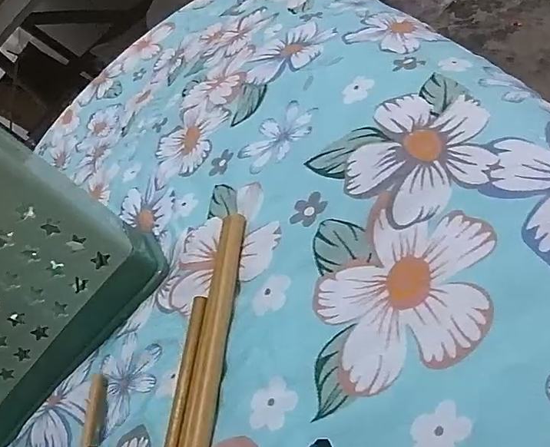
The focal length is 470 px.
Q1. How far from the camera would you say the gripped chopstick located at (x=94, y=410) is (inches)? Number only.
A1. 8.1

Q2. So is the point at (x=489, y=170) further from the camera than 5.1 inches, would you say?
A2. Yes

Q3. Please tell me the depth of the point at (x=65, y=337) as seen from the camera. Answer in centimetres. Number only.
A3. 24.1

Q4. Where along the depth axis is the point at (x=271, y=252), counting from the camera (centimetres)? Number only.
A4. 20.2

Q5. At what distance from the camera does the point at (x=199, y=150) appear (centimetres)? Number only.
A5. 29.2

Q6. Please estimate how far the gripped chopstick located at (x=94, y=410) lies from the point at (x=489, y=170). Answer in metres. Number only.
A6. 0.206

